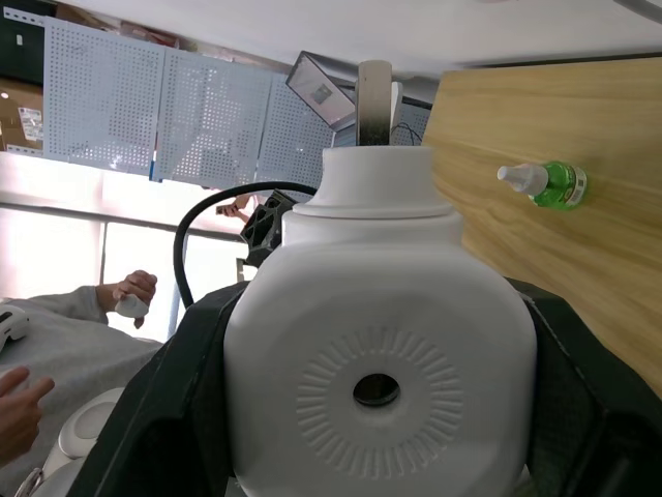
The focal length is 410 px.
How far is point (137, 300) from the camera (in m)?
0.877
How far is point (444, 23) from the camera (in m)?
0.457
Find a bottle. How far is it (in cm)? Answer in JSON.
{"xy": [554, 185], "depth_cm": 36.7}
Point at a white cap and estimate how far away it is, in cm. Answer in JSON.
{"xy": [528, 178], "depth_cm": 36.3}
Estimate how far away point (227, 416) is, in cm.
7.3
